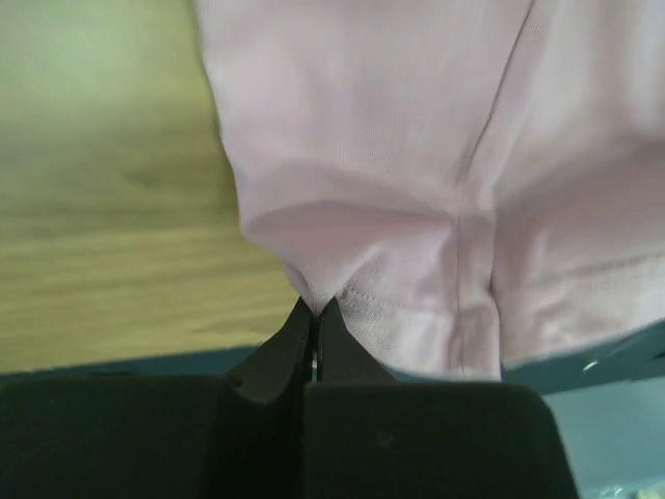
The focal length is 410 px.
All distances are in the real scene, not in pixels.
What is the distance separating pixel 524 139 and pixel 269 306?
0.143 metres

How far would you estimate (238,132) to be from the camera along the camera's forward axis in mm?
142

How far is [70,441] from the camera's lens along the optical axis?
0.030 meters

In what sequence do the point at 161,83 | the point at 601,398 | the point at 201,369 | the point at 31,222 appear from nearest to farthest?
the point at 161,83 < the point at 31,222 < the point at 201,369 < the point at 601,398

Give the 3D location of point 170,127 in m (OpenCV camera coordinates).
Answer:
(-0.057, -0.044, 0.139)

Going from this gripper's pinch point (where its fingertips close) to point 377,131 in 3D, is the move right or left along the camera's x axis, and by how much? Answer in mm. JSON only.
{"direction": "right", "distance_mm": 22}

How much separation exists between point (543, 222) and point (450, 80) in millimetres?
82

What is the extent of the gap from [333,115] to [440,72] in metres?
0.041

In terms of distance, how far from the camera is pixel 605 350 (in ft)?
1.043

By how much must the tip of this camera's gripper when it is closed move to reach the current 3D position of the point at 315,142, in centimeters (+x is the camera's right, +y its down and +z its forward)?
(-0.2, -5.8, 0.3)

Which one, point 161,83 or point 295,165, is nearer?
point 161,83

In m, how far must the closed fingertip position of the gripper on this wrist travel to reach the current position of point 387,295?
0.039

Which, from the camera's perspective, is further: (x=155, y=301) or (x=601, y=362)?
(x=601, y=362)

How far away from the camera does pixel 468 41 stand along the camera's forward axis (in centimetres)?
13.9

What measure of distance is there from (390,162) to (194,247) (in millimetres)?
91

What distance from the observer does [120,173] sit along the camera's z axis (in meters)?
0.147

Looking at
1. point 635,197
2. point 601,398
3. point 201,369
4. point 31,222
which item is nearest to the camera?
point 31,222

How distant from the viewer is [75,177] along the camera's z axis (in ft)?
0.474

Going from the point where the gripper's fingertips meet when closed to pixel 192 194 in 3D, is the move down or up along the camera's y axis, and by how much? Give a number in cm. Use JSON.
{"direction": "up", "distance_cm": 4.0}

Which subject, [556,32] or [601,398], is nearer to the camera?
[556,32]

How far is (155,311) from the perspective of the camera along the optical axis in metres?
0.198

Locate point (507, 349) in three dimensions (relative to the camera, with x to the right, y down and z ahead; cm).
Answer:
(8.7, 4.8, 20.5)

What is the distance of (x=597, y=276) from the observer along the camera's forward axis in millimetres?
187

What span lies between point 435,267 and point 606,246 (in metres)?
0.077

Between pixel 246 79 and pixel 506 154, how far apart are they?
0.109m

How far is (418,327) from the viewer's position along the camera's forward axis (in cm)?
18.7

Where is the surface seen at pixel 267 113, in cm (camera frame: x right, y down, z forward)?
(-2.4, -4.9, 14.1)
